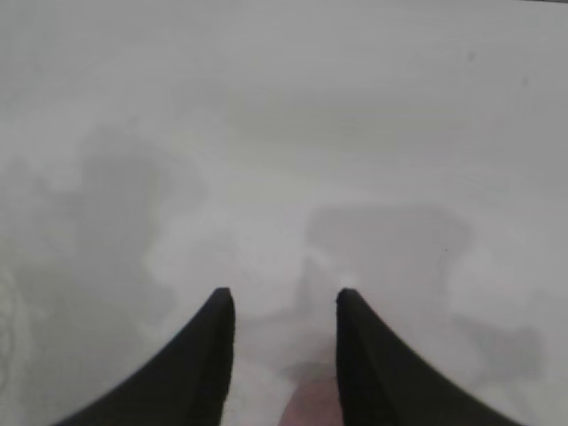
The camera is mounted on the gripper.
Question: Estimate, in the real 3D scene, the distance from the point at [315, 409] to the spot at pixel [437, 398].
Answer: approx. 205 mm

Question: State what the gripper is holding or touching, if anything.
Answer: The gripper doesn't clearly appear to be holding anything, though a pinkish object sits between its fingers at the bottom edge.

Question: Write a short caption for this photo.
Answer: Gripper over a pale surface

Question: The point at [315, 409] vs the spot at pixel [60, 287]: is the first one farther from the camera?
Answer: no

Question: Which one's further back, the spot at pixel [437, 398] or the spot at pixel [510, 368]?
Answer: the spot at pixel [510, 368]

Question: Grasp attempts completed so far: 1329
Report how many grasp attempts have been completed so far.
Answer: 1329 grasp attempts have been completed so far.

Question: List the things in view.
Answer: two dark gripper fingers, a pinkish rounded object, a pale surface with shadows

